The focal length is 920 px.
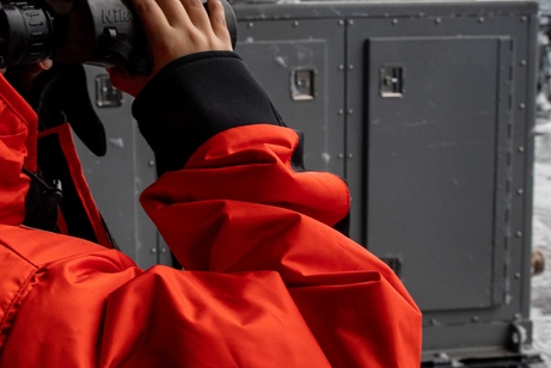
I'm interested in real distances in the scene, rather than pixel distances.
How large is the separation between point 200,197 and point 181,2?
10.4 inches

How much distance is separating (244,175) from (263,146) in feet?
0.14

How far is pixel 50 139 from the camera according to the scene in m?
1.45

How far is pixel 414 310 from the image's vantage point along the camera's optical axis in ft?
3.52

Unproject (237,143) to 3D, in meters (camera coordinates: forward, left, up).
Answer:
(1.09, 0.05, 0.05)

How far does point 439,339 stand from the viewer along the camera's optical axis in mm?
4063

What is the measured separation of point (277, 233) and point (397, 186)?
286 cm

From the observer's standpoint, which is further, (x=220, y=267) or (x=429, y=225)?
(x=429, y=225)

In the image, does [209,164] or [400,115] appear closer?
[209,164]

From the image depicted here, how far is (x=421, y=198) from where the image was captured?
3905 millimetres

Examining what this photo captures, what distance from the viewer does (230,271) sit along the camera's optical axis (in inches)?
42.1

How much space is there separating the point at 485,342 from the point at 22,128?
11.0 feet

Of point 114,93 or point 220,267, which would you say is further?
point 114,93

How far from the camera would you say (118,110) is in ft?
12.1

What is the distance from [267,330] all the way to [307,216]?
0.58 feet

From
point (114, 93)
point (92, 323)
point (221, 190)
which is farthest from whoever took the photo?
point (114, 93)

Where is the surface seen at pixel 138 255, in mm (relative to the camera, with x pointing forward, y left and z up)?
(3847, 576, -297)

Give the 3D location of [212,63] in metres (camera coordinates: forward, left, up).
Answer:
(1.14, 0.08, 0.15)

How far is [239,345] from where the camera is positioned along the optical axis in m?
0.94

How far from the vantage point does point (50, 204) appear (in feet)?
4.17

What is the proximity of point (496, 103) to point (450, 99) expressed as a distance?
20 cm

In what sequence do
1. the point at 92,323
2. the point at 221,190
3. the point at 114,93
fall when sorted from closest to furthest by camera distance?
the point at 92,323
the point at 221,190
the point at 114,93

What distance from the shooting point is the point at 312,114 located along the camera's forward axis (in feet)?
12.4
